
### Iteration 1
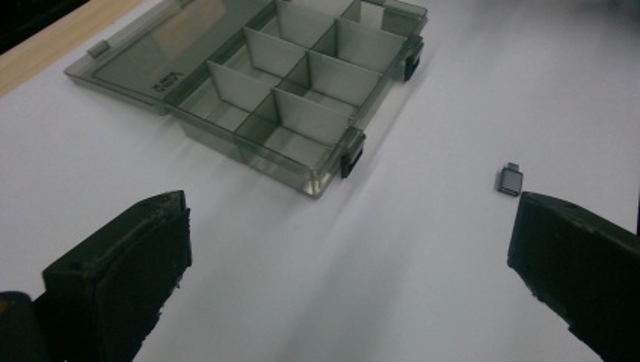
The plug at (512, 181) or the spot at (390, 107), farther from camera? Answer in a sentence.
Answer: Out of the plug at (512, 181) and the spot at (390, 107), the one further from the camera is the spot at (390, 107).
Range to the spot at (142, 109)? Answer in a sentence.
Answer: Along the camera's viewing axis, the spot at (142, 109) is 28.4 centimeters out.
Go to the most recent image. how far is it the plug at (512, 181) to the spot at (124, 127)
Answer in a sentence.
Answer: As the crow flies, the plug at (512, 181) to the spot at (124, 127) is 31.0 centimeters.

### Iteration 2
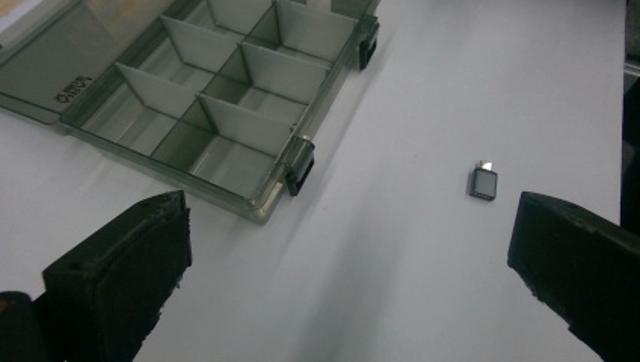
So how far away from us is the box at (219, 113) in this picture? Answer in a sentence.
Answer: The depth at the box at (219, 113) is 20.2 centimeters.

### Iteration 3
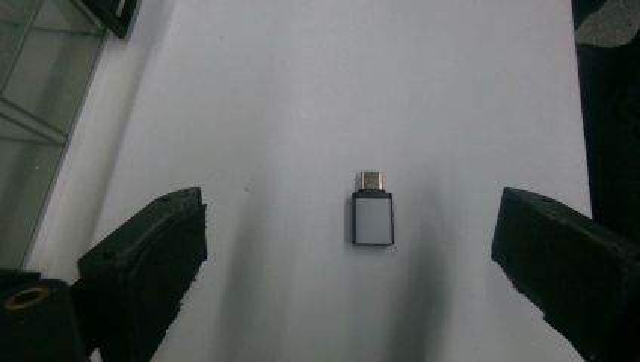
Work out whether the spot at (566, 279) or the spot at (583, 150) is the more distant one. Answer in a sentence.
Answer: Between the spot at (566, 279) and the spot at (583, 150), the object deeper in the scene is the spot at (583, 150).

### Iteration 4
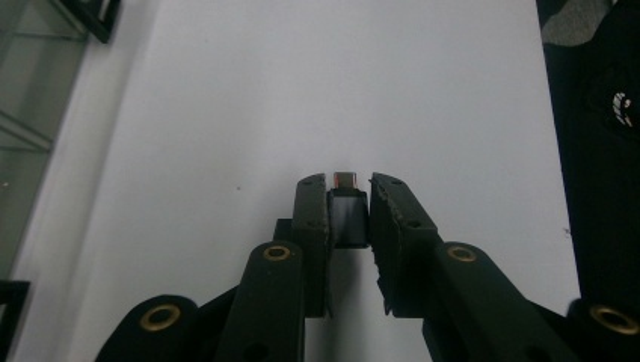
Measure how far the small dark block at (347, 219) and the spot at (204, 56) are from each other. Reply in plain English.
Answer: Straight-line distance, the small dark block at (347, 219) to the spot at (204, 56): 9.7 centimeters.
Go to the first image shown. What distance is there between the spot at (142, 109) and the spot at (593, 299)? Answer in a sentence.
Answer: A straight line from the spot at (142, 109) to the spot at (593, 299) would be 31.5 centimeters long.
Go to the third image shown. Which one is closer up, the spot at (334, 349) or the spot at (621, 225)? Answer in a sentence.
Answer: The nearer to the camera, of the spot at (334, 349) and the spot at (621, 225), is the spot at (334, 349).
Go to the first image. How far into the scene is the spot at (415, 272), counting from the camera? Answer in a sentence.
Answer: The depth of the spot at (415, 272) is 21.2 centimeters.
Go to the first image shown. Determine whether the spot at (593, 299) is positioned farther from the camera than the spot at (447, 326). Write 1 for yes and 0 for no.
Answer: 0
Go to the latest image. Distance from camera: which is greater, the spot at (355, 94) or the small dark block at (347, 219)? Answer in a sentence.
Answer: Given the spot at (355, 94) and the small dark block at (347, 219), the farther one from the lens is the spot at (355, 94).
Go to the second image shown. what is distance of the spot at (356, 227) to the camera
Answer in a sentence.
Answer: The range from the camera to the spot at (356, 227) is 20.3 centimeters.
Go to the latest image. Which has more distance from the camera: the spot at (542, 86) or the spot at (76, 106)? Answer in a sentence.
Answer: Given the spot at (76, 106) and the spot at (542, 86), the farther one from the lens is the spot at (542, 86).
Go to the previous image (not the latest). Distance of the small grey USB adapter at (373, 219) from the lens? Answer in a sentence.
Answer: Looking through the camera, the small grey USB adapter at (373, 219) is about 11.6 centimeters away.
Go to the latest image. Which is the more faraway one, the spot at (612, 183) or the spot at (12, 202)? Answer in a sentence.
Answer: For the spot at (612, 183) versus the spot at (12, 202), the deeper object is the spot at (612, 183).
